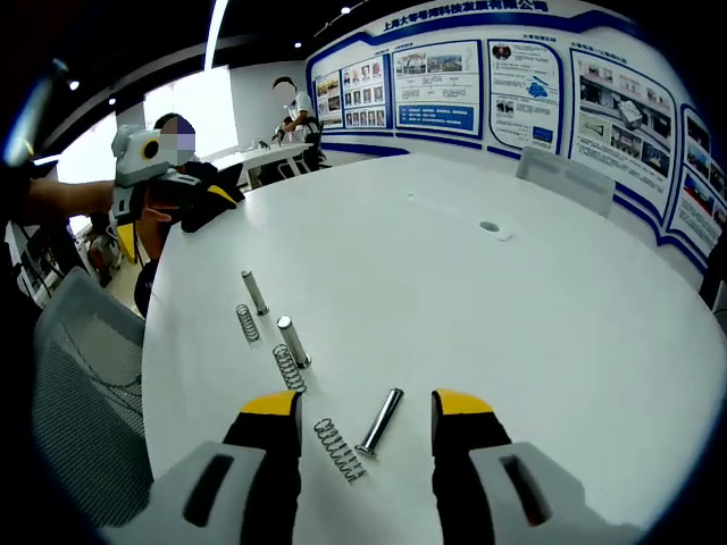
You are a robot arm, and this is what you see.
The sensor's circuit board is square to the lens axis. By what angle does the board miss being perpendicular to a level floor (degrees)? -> 36
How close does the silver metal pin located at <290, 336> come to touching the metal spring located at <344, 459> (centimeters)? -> 5
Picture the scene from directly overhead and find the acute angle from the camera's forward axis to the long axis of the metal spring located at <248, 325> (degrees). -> 36
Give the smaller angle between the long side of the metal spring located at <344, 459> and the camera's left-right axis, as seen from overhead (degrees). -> 55
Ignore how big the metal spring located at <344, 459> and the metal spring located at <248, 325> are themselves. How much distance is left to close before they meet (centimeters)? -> 11
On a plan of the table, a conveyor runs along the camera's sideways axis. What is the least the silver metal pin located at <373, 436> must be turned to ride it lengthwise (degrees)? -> 66
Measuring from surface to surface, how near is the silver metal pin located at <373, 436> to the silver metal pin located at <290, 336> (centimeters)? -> 8
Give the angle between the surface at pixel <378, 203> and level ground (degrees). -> 0
